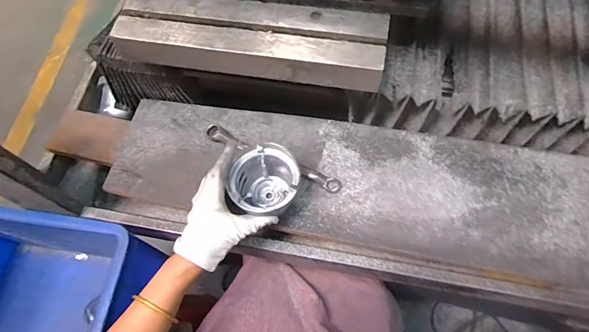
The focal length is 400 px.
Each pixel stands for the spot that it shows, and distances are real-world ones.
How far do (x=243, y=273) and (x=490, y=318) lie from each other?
2.498 ft

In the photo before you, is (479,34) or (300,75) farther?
(479,34)

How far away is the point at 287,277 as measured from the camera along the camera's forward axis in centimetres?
70.9

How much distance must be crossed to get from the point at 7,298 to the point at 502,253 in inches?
33.77

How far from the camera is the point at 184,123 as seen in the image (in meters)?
0.63

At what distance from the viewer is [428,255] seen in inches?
21.22

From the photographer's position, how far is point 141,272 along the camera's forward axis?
58.5 cm

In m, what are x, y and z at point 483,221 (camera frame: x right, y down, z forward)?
(0.257, 0.075, 0.546)

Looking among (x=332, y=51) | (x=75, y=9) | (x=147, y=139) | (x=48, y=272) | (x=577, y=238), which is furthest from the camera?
(x=75, y=9)

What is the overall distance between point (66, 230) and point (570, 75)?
73.3cm

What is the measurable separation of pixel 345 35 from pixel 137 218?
410 millimetres

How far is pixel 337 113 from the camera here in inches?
25.57

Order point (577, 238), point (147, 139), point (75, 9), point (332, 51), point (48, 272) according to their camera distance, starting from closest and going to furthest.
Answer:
point (332, 51) → point (577, 238) → point (147, 139) → point (48, 272) → point (75, 9)

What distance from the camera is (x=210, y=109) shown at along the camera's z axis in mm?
641

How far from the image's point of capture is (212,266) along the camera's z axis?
480mm

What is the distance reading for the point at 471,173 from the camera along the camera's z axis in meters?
0.57

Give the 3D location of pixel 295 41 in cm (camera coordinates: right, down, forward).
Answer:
(0.1, -15.2, 49.2)

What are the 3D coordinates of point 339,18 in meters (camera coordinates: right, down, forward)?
(0.054, -0.180, 0.491)

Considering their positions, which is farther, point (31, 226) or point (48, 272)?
point (48, 272)

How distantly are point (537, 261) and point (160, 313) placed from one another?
0.47m

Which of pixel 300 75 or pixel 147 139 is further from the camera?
pixel 147 139

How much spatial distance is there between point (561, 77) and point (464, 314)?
2.563ft

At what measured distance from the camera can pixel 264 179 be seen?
1.863 ft
